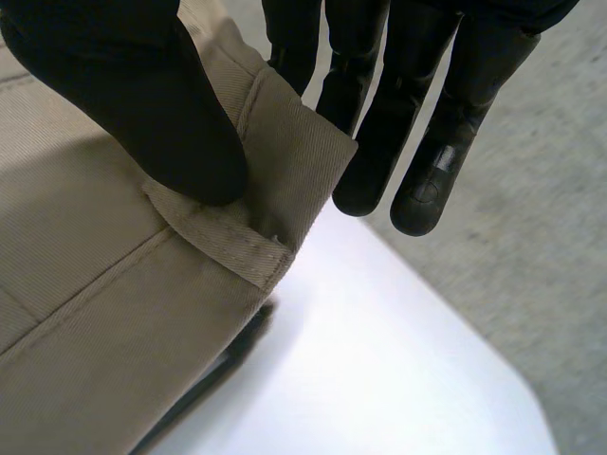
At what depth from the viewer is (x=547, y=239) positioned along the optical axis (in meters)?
0.539

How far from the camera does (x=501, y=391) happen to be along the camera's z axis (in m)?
0.498

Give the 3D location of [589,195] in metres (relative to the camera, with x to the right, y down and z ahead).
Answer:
(0.398, -0.040, 0.509)

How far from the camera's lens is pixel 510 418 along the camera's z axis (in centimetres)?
45.9

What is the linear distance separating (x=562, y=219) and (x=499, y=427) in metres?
0.299

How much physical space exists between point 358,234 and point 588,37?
0.390 metres

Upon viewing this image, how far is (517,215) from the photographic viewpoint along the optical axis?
54.7 cm

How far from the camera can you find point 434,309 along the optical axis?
0.557 meters

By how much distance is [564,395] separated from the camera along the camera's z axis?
577 millimetres

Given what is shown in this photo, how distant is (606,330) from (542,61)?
39.4 cm

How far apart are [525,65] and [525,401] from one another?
470mm

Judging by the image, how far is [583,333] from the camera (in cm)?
54.9

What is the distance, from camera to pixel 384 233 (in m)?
0.620

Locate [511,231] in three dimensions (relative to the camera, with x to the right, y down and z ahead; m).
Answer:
(0.315, 0.011, 0.554)

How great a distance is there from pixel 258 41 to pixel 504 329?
0.618m

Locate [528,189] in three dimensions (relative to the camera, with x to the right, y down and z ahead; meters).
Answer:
(0.329, -0.051, 0.534)

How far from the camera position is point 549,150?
0.515 metres

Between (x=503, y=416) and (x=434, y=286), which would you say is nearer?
(x=503, y=416)

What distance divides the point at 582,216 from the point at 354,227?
31.8 centimetres
